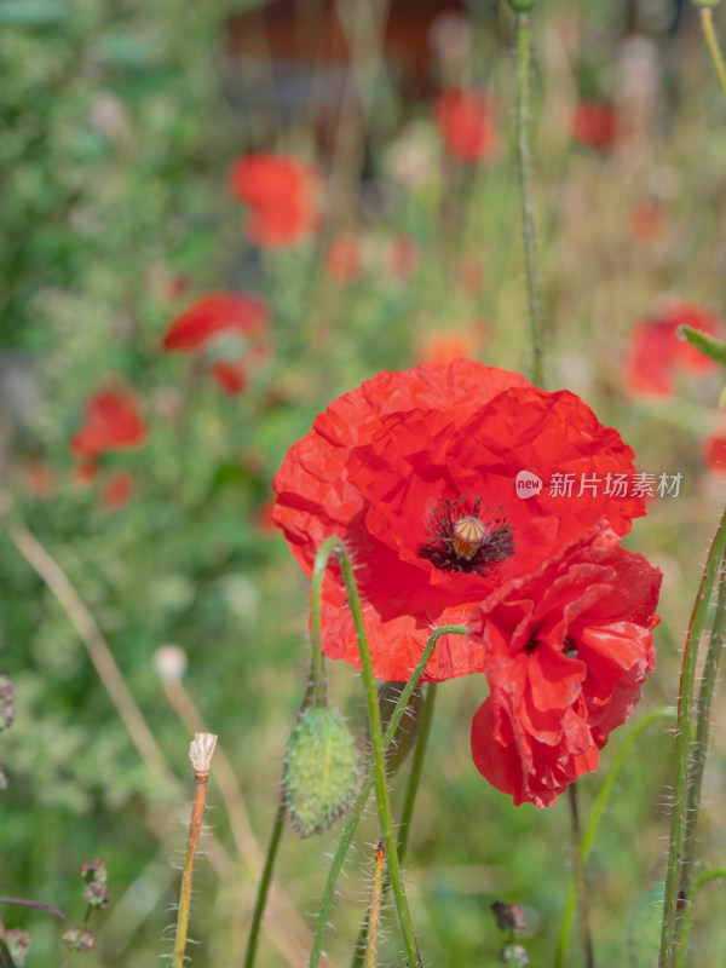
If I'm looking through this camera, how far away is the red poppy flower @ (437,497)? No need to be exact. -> 11 in
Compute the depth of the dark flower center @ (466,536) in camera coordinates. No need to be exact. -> 10 in
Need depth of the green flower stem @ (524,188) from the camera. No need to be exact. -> 12 in
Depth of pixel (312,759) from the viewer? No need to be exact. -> 9 in
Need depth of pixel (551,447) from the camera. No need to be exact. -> 10 in
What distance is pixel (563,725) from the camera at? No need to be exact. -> 10 in
